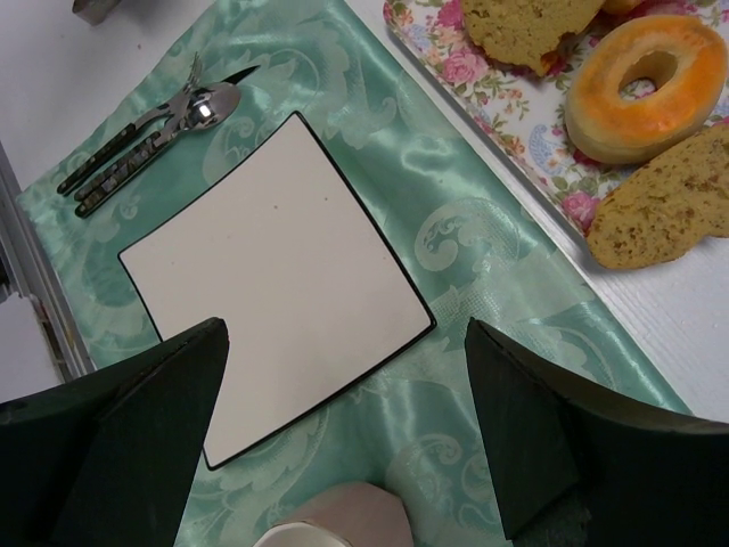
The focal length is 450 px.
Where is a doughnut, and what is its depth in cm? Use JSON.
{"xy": [669, 50], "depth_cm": 27.7}
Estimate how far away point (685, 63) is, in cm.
27.3
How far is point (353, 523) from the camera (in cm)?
24.3
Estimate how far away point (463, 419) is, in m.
0.318
